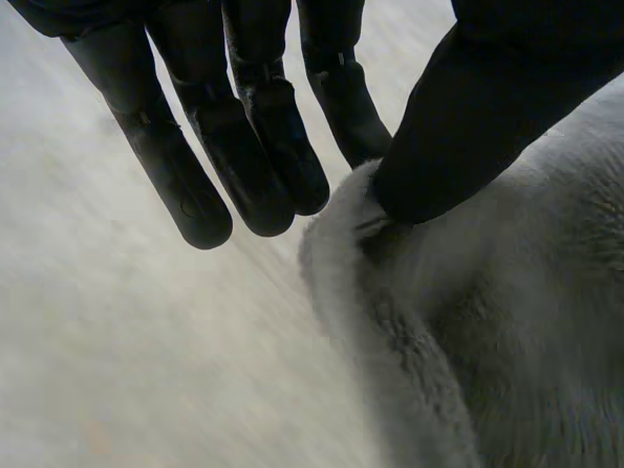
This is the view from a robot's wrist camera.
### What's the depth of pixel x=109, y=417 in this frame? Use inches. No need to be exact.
About 23 inches.

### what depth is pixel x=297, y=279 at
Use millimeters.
About 693 millimeters.

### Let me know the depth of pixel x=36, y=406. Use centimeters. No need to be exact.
About 60 centimeters.

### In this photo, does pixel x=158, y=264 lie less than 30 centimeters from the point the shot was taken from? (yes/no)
No.

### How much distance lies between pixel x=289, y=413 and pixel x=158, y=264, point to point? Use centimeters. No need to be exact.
About 33 centimeters.

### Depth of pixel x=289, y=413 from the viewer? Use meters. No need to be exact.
About 0.60 meters.

